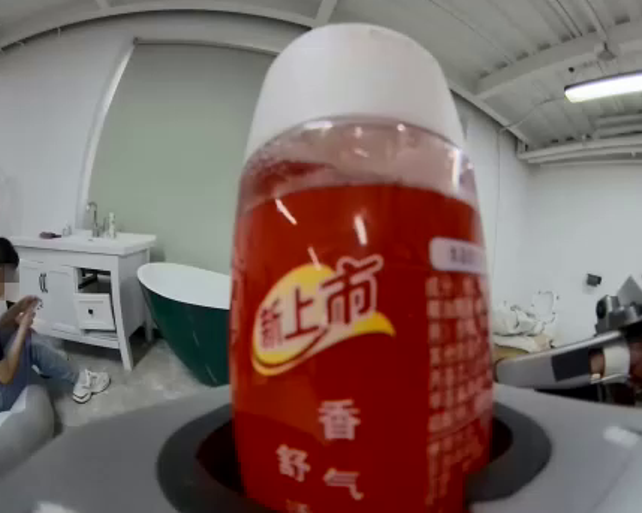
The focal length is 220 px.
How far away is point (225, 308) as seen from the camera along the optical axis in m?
1.05

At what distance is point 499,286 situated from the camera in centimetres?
236.2

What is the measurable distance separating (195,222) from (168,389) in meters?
1.18

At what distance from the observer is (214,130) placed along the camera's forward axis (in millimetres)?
1612

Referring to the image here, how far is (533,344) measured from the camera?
2.426 ft

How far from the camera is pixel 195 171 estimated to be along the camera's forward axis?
1621 millimetres

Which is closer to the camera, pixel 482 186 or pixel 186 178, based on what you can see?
pixel 186 178

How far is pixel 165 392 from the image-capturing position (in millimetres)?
1046

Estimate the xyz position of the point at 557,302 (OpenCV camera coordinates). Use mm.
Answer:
(2604, 493, 1682)

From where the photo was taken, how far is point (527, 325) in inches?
31.87

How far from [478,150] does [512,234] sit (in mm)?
1207

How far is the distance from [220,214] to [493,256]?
2.94 meters

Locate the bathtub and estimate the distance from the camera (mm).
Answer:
[187, 313], 991 mm

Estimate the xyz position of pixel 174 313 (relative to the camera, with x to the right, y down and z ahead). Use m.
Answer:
(-0.704, 0.261, 0.981)

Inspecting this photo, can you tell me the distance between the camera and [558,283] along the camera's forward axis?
181.5 cm

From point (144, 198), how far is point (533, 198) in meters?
4.32

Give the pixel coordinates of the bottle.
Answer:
(364, 338)

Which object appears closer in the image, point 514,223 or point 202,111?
point 202,111

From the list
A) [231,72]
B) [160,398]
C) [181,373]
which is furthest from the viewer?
[231,72]
